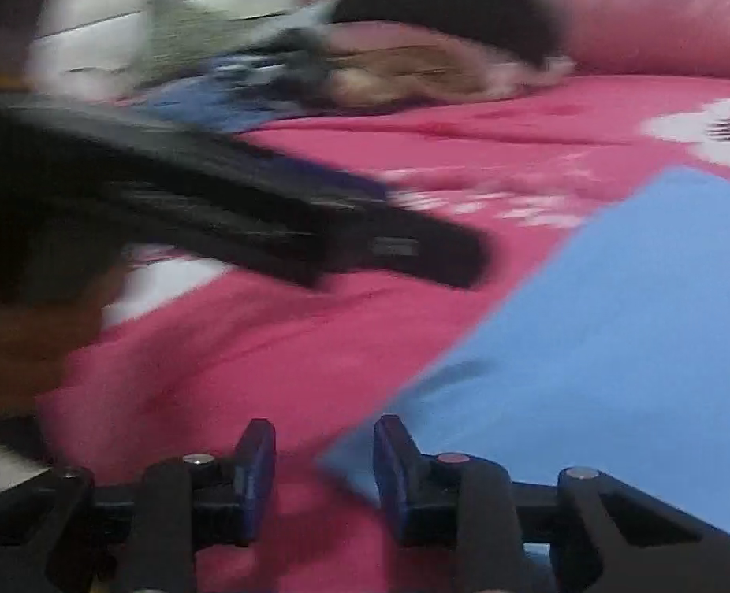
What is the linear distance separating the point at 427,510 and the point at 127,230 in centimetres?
7.9

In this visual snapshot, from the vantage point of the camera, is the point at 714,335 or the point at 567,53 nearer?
the point at 714,335

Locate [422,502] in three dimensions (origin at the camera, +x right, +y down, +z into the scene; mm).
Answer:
(10, 33, 90)

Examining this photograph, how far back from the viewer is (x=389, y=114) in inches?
28.33

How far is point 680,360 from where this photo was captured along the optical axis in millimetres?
190

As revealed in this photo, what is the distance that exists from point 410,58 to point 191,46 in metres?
0.676

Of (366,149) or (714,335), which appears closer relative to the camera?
(714,335)

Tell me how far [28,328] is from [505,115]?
0.565 metres

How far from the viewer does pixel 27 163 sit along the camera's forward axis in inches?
4.18

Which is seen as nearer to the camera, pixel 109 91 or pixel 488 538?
pixel 488 538

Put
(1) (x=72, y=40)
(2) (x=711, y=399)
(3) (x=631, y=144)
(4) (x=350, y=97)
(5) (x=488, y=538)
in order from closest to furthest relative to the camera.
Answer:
(5) (x=488, y=538) < (2) (x=711, y=399) < (3) (x=631, y=144) < (4) (x=350, y=97) < (1) (x=72, y=40)

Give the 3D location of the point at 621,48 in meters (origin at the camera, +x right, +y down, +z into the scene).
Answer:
(0.332, -0.317, 0.657)

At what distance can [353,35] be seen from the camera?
687 mm

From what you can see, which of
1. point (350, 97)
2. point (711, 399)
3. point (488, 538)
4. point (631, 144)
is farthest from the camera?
point (350, 97)

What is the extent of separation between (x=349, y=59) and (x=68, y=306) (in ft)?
2.080

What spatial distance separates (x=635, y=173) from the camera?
1.394ft

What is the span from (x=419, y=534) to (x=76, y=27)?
147.5 centimetres

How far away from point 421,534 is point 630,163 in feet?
1.434

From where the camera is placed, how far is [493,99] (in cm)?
68.0

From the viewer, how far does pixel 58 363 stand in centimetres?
16.0

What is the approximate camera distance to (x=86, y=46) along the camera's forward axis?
121.3 centimetres

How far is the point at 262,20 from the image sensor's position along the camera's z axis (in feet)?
4.583

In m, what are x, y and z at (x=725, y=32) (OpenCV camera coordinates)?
(0.439, -0.317, 0.560)
